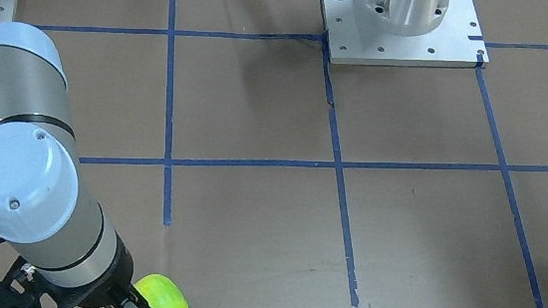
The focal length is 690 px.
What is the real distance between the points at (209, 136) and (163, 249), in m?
0.19
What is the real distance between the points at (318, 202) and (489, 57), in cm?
39.9
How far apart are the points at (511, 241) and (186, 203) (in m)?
0.44
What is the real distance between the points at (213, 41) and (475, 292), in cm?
54.1
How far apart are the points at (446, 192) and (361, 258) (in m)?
0.17
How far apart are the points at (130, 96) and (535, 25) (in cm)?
67.6
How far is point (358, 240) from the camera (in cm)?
92.7
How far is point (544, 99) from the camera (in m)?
1.06
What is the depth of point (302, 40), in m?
1.09
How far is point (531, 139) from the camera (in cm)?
102.6
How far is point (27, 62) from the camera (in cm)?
55.6
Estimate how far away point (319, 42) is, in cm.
108.9
